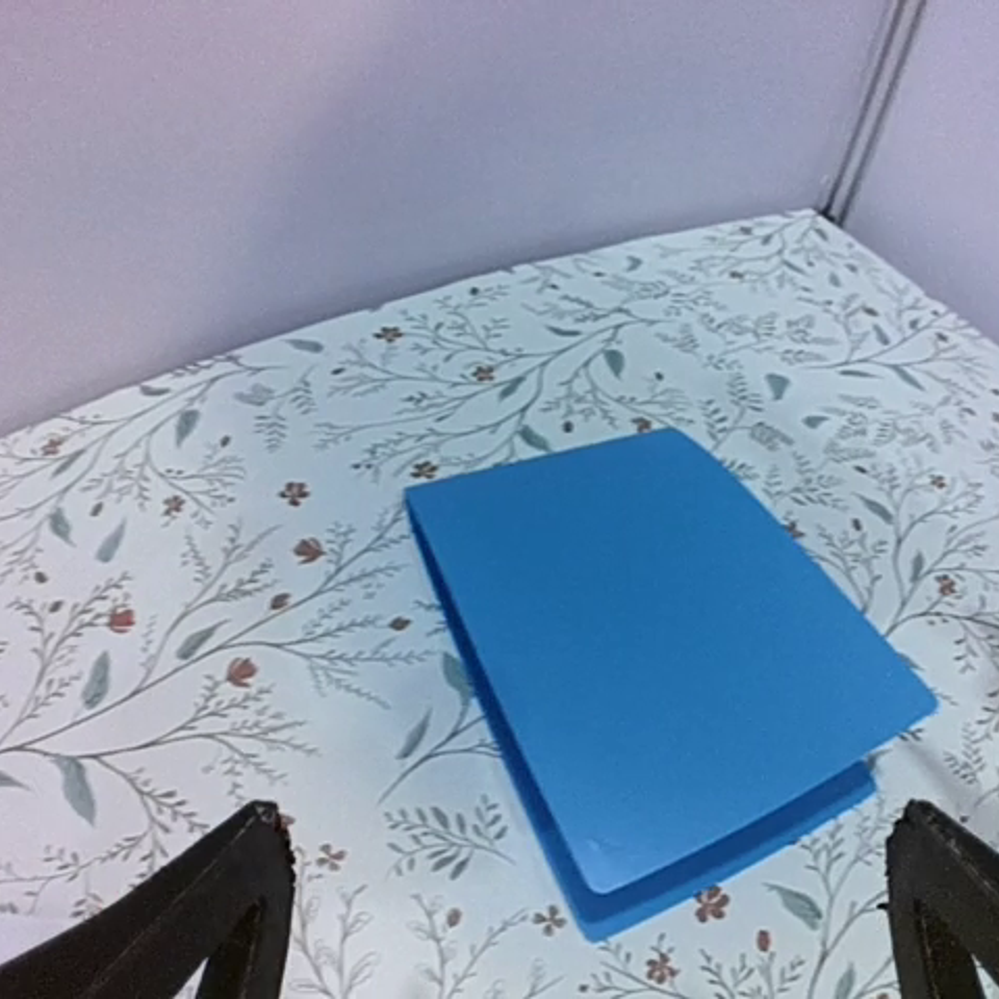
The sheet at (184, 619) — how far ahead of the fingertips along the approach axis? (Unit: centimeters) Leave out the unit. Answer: 18.9
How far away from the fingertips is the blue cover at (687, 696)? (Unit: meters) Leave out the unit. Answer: 0.178
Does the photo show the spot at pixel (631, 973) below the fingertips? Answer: yes
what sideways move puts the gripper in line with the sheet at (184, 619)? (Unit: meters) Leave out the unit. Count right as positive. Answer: -0.199
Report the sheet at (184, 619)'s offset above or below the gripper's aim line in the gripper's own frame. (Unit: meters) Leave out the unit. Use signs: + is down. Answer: 0.100
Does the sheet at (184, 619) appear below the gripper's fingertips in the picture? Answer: no
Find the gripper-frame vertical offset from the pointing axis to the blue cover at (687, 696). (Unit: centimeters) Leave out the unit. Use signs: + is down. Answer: 9.6
